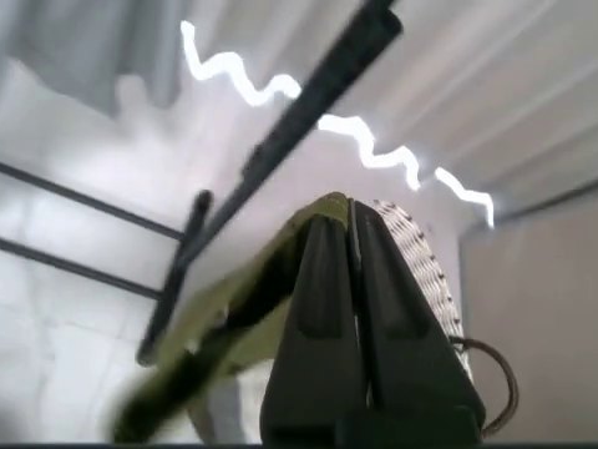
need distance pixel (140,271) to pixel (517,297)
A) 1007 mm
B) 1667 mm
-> A
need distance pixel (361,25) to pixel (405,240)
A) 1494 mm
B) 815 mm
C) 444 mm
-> C
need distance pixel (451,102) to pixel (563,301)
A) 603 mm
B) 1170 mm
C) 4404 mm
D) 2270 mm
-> A
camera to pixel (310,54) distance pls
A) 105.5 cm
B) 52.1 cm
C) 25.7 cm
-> A
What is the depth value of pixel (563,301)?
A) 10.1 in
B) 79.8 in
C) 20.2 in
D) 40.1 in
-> D
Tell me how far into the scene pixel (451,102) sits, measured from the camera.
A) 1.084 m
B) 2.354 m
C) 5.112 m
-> A
